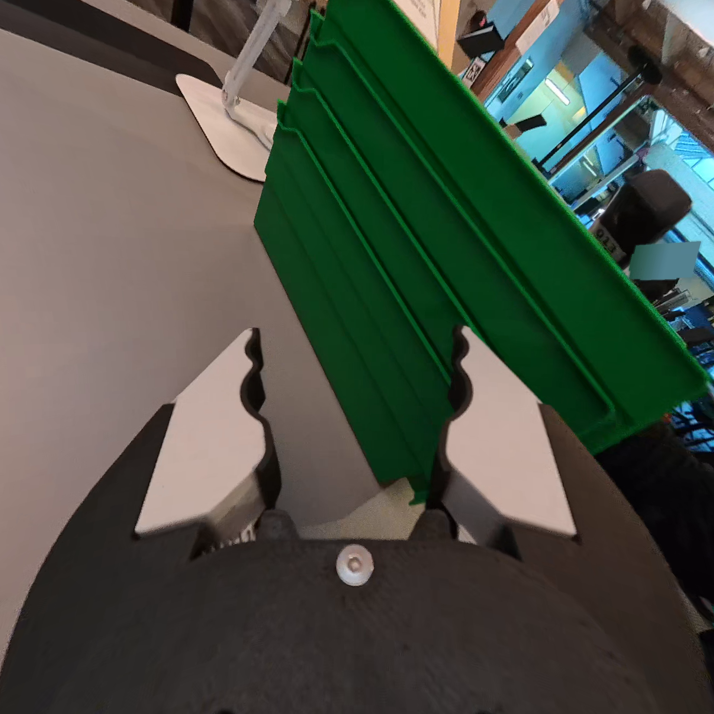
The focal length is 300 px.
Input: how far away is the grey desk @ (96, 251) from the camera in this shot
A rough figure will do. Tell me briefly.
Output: Estimated at 19 centimeters.
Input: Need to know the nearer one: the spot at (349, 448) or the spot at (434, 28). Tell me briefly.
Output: The spot at (349, 448) is nearer.
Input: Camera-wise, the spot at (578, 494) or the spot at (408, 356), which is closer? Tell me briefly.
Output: The spot at (578, 494) is closer to the camera.
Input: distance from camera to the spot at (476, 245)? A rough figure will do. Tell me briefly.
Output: Its depth is about 14 centimeters.
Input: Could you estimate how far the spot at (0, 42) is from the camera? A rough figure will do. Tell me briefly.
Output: Somewhere near 23 centimeters.
